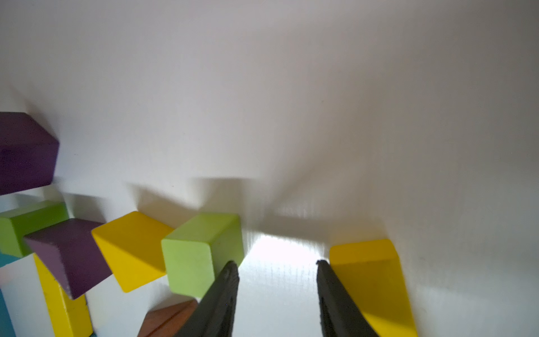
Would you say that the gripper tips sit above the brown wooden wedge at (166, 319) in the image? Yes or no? Yes.
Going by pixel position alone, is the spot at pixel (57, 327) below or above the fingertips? Below.
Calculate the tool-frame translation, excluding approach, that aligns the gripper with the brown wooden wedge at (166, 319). Left by 0.080 m, then down by 0.068 m.
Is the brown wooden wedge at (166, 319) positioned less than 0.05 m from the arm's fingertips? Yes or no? No.
